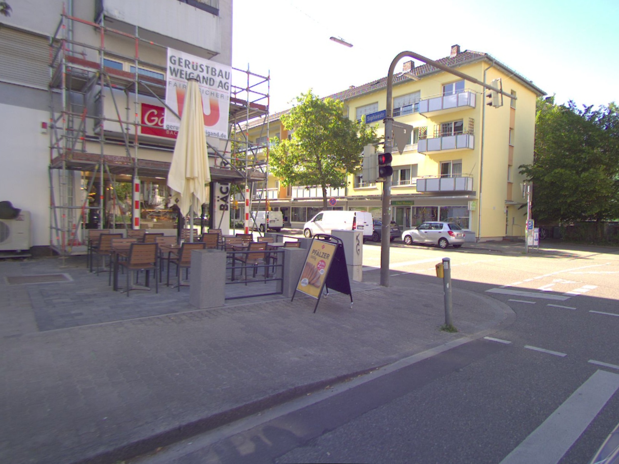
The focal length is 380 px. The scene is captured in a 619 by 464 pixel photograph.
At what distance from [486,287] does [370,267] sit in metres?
4.05

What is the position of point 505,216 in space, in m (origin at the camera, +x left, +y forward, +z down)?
(-14.64, 27.99, -1.09)

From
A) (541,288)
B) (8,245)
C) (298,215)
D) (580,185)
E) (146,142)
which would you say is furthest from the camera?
(298,215)

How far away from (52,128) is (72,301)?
676 cm

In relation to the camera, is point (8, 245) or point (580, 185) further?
point (580, 185)

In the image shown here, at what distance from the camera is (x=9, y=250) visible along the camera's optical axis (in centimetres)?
1011

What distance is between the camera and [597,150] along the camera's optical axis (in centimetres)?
2358

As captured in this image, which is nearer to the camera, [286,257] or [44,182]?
[286,257]

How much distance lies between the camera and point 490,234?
25.9m

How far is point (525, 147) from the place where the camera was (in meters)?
29.8

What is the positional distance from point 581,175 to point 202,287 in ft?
86.3

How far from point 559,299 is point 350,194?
2831 centimetres

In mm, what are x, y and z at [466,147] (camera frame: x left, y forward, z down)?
(-10855, 25905, -5627)

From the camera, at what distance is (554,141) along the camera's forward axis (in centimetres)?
3013

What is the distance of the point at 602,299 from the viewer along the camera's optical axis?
24.3ft

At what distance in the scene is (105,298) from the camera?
6.08 m

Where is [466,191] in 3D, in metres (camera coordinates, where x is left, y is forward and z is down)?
(-10.99, 26.36, -2.75)

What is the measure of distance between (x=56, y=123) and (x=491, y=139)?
25.2m

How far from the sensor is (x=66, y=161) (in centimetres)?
916

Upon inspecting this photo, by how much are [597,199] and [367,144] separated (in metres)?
23.3

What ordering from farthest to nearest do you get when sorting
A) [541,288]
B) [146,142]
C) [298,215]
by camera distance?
[298,215] > [146,142] > [541,288]

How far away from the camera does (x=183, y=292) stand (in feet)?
22.0

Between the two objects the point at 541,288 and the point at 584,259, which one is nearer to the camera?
the point at 541,288
